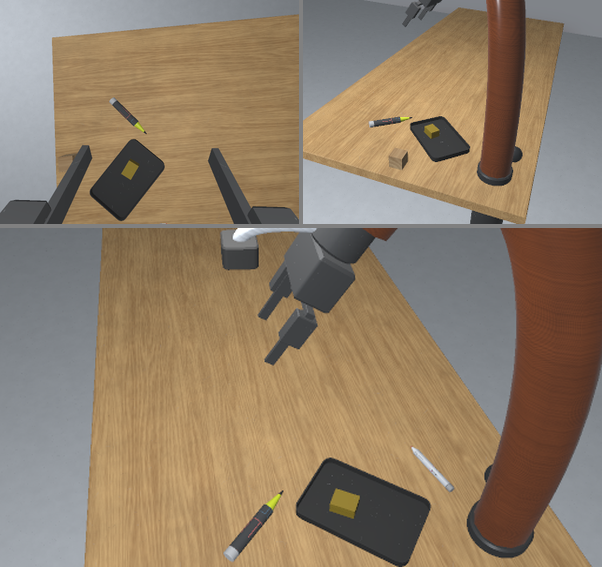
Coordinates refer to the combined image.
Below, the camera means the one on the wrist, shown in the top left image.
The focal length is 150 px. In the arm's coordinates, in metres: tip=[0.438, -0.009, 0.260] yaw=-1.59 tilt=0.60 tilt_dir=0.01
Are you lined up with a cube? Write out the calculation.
Cube: pixel (65, 161)
Where the gripper would land if lowered vertically: (152, 130)
Gap right in the picture ≈ -0.209 m
Gap up in the picture ≈ -0.081 m
Picture right, in the arm's axes = (cos(yaw), sin(yaw)) = (cos(-1.59), sin(-1.59)) = (-0.019, -1.000)
Picture up, in the arm's axes = (-sin(yaw), cos(yaw)) = (1.000, -0.019)
Move = gap right * picture right + gap up * picture up = -0.209 * (-0.019, -1.000) + (-0.081) * (1.000, -0.019) = (-0.077, 0.211) m
Goal = tip + move = (0.438, -0.009) + (-0.077, 0.211) = (0.361, 0.202) m
Length of the move = sqrt((-0.077)^2 + 0.211^2) = 0.225 m
Lined up (within 0.02 m)? 0.225 >= 0.02, so no
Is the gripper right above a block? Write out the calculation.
Block: pixel (130, 169)
Where the gripper would land if lowered vertically: (152, 130)
Gap right in the picture ≈ -0.052 m
Gap up in the picture ≈ -0.097 m
Picture right, in the arm's axes = (cos(yaw), sin(yaw)) = (cos(-1.59), sin(-1.59)) = (-0.019, -1.000)
Picture up, in the arm's axes = (-sin(yaw), cos(yaw)) = (1.000, -0.019)
Move = gap right * picture right + gap up * picture up = -0.052 * (-0.019, -1.000) + (-0.097) * (1.000, -0.019) = (-0.096, 0.054) m
Goal = tip + move = (0.438, -0.009) + (-0.096, 0.054) = (0.342, 0.045) m
Length of the move = sqrt((-0.096)^2 + 0.054^2) = 0.110 m
Lined up (within 0.02 m)? 0.110 >= 0.02, so no
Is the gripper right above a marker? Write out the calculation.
Marker: pixel (126, 114)
Where the gripper would land if lowered vertically: (152, 130)
Gap right in the picture ≈ -0.068 m
Gap up in the picture ≈ 0.041 m
Picture right, in the arm's axes = (cos(yaw), sin(yaw)) = (cos(-1.59), sin(-1.59)) = (-0.019, -1.000)
Picture up, in the arm's axes = (-sin(yaw), cos(yaw)) = (1.000, -0.019)
Move = gap right * picture right + gap up * picture up = -0.068 * (-0.019, -1.000) + 0.041 * (1.000, -0.019) = (0.042, 0.067) m
Goal = tip + move = (0.438, -0.009) + (0.042, 0.067) = (0.480, 0.058) m
Length of the move = sqrt(0.042^2 + 0.067^2) = 0.079 m
Lined up (within 0.02 m)? 0.079 >= 0.02, so no
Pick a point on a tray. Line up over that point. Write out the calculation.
Tray: pixel (124, 189)
Where the gripper would land if lowered vertically: (152, 130)
Gap right in the picture ≈ -0.068 m
Gap up in the picture ≈ -0.156 m
Picture right, in the arm's axes = (cos(yaw), sin(yaw)) = (cos(-1.59), sin(-1.59)) = (-0.019, -1.000)
Picture up, in the arm's axes = (-sin(yaw), cos(yaw)) = (1.000, -0.019)
Move = gap right * picture right + gap up * picture up = -0.068 * (-0.019, -1.000) + (-0.156) * (1.000, -0.019) = (-0.155, 0.071) m
Goal = tip + move = (0.438, -0.009) + (-0.155, 0.071) = (0.283, 0.062) m
Length of the move = sqrt((-0.155)^2 + 0.071^2) = 0.170 m
Lined up before moving (within 0.02 m)? 0.170 >= 0.02, so no
